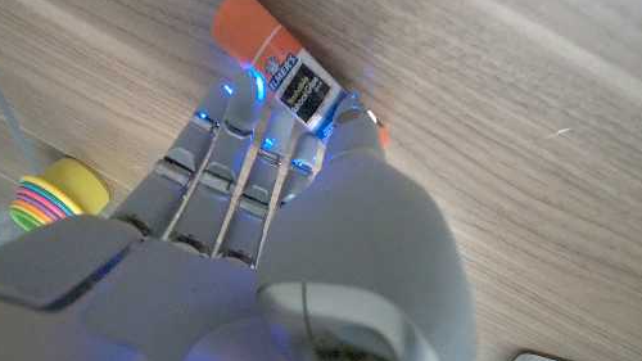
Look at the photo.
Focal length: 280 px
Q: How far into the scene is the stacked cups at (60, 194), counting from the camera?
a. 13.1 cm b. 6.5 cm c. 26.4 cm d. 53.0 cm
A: c. 26.4 cm
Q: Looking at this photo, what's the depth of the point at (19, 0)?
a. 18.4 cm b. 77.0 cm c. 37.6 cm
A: a. 18.4 cm
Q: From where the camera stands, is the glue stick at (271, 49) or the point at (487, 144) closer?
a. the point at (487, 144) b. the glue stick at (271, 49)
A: b. the glue stick at (271, 49)
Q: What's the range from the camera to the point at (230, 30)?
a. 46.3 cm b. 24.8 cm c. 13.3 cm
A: c. 13.3 cm
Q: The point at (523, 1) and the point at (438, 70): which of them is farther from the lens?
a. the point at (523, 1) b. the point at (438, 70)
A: b. the point at (438, 70)
